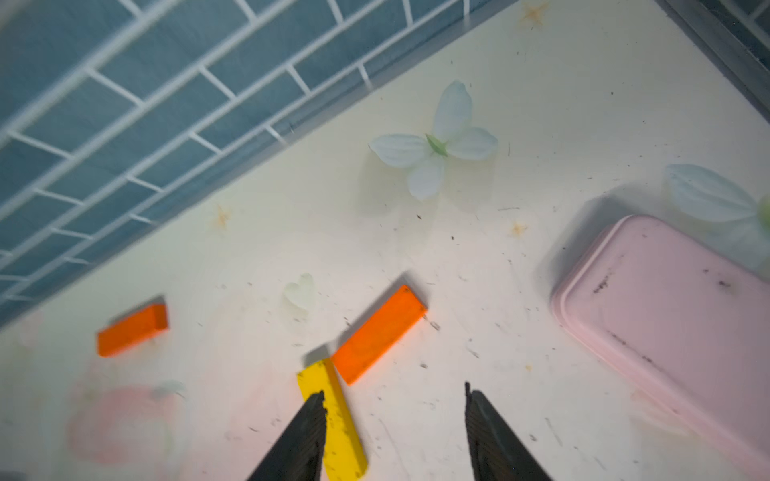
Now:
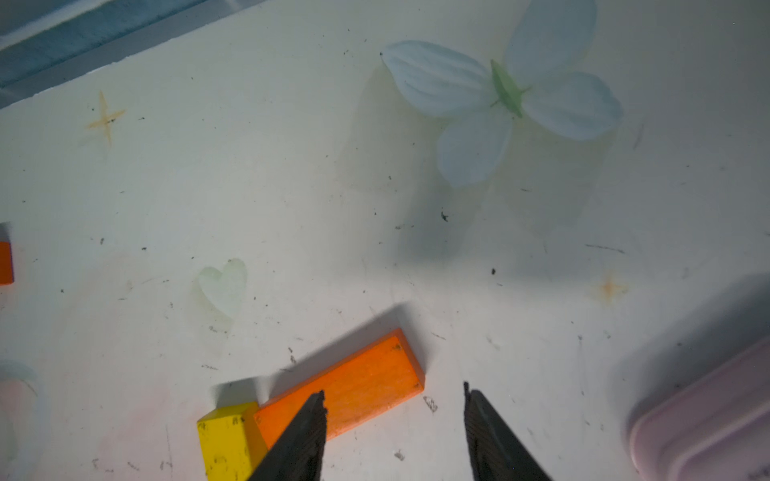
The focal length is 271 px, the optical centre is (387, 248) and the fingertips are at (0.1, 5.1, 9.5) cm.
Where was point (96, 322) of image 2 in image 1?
[223, 338]
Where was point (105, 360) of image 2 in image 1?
[230, 361]
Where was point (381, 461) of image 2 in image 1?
[413, 372]
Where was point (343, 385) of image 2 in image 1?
[379, 326]
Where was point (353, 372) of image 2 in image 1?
[383, 317]
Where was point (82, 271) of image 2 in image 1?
[212, 308]
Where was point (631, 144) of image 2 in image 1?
[506, 154]
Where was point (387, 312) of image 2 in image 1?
[398, 278]
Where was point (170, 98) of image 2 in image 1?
[258, 197]
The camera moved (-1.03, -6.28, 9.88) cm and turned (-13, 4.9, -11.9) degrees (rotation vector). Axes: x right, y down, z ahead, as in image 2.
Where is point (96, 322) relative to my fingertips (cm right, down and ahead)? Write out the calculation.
In image 1: (223, 338)
Lens distortion: small
Without the rotation = (223, 338) rotated by (13, -4.9, 11.9) degrees = (187, 239)
Disparity in x = 187 - 96 = 91 px
Pixels from centre = 187 - 387 = -200 px
Depth = (focal length · move right - pixels from centre · move ahead) / disparity = (271 · (-1.03) - (-200) · 9.88) / 91 = (-279.13 - (-1976)) / 91 = 1696.87 / 91 = 18.6 cm
Right of the camera ≈ -20.1 cm
Down from the camera ≈ 4.7 cm
From the fingertips = (right, down, depth) - fingertips = (-20.1, 4.7, 18.6) - (0.1, 5.1, 9.5) = (-20.2, -0.4, 9.1) cm
If I closed now, would that point be between the fingertips? no
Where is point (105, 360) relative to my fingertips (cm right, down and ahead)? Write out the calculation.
In image 1: (230, 361)
Lens distortion: small
Without the rotation = (230, 361) rotated by (13, -4.9, 11.9) degrees = (193, 262)
Disparity in y = 262 - 360 = -98 px
Pixels from centre = 262 - 248 = 14 px
Depth = (focal length · move down - pixels from centre · move ahead) / disparity = (271 · (-6.28) - 14 · 9.88) / (-98) = (-1701.88 - 138.32) / (-98) = -1840.2 / (-98) = 18.8 cm
Right of the camera ≈ -19.7 cm
Down from the camera ≈ 7.3 cm
From the fingertips = (right, down, depth) - fingertips = (-19.7, 7.3, 18.8) - (0.1, 5.1, 9.5) = (-19.8, 2.2, 9.3) cm
If I closed now, would that point be between the fingertips? no
